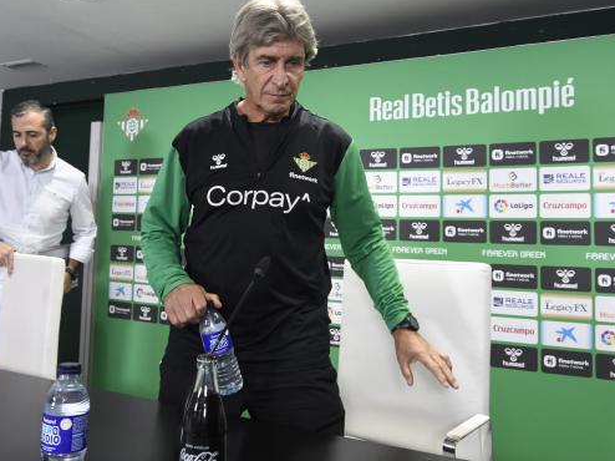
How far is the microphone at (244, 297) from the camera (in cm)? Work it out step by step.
Edge pixels: (268, 256), (211, 355)
Physical span across the line of sight ≈ 18.2 cm
Apparent span = sqrt((268 - 211)^2 + (355 - 256)^2) = 114 px
Focal length ≈ 580 px
Depth = focal length * physical span / apparent span = 580 * 18.2 / 114 = 92.6 cm
